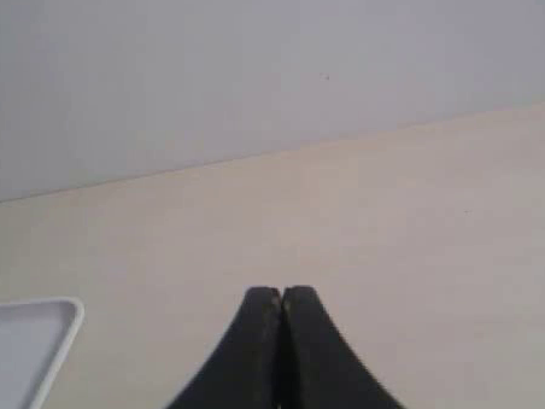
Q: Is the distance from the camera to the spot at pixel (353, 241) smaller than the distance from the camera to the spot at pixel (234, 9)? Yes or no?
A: Yes
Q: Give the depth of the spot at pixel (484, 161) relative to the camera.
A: About 58.5 centimetres
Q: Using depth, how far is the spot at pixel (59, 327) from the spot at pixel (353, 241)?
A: About 25.1 centimetres
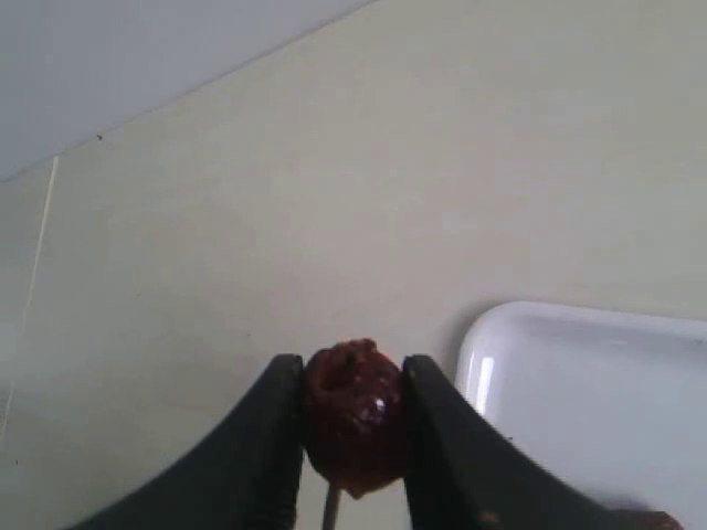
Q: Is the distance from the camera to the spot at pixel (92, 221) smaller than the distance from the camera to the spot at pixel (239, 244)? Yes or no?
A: No
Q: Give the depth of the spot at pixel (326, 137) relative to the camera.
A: About 37.5 centimetres
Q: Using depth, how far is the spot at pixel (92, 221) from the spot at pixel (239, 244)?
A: About 27.4 centimetres
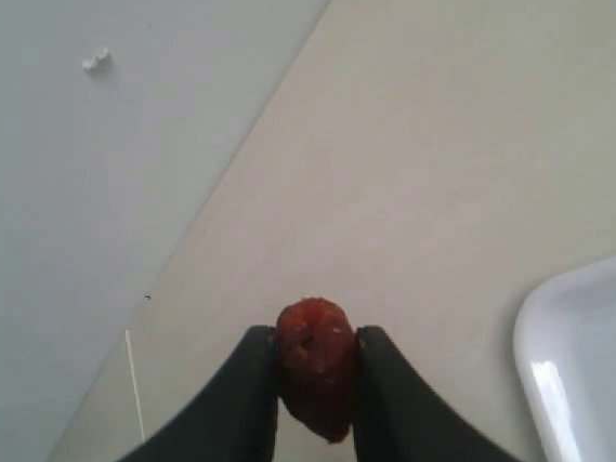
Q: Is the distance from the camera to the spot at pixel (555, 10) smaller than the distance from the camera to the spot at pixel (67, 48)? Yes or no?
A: Yes
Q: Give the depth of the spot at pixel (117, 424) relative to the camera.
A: About 81.2 centimetres
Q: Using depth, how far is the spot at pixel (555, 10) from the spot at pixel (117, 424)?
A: About 80.8 centimetres
